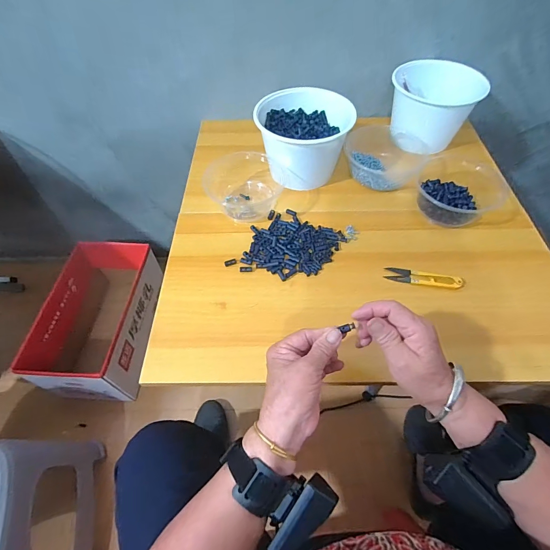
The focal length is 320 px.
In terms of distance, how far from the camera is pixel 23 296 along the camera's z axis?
103.7cm

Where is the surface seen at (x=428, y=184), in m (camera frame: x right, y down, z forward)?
(0.255, -0.149, 0.538)

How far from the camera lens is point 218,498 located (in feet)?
0.900

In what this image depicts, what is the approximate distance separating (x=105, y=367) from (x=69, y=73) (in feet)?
2.007

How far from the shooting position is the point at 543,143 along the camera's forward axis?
0.736 meters

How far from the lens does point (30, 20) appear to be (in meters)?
0.587

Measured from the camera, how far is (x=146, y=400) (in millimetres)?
844

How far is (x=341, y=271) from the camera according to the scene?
48.1cm

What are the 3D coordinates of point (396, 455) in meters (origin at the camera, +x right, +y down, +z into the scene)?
(0.280, 0.417, 0.748)

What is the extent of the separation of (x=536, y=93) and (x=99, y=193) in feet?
3.354

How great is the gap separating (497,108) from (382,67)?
0.863ft

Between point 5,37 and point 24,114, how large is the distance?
14.4 cm

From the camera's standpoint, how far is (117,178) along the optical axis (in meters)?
0.840

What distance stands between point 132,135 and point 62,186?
26.2 cm

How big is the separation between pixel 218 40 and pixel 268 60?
0.101 meters

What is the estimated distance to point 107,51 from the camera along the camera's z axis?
0.644 meters

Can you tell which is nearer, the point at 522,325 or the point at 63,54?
the point at 522,325

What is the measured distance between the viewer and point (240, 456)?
282 millimetres

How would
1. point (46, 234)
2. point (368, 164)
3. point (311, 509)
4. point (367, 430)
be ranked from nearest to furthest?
1. point (311, 509)
2. point (368, 164)
3. point (367, 430)
4. point (46, 234)

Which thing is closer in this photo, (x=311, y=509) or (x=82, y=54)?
(x=311, y=509)

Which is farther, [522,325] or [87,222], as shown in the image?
[87,222]

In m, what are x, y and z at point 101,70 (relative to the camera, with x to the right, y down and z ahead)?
(-0.356, -0.419, 0.666)

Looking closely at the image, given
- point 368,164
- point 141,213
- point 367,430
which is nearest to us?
point 368,164
